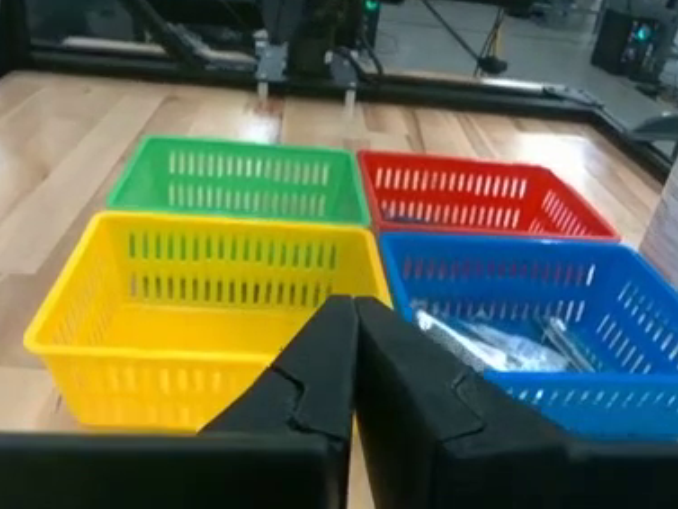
Work out how far left or right the yellow tray at x=186, y=295 is from the claw.
=> Left by 81 millimeters.
Along the gripper's pointing direction, would the yellow tray at x=186, y=295 lie beyond a 400 millimeters advance?
=> No.
Is the green tray at x=189, y=175 sitting left or right of the fingertips?
=> Left.
How much approach distance remains between the fingertips and the green tray at x=189, y=175?
=> Roughly 316 millimeters.
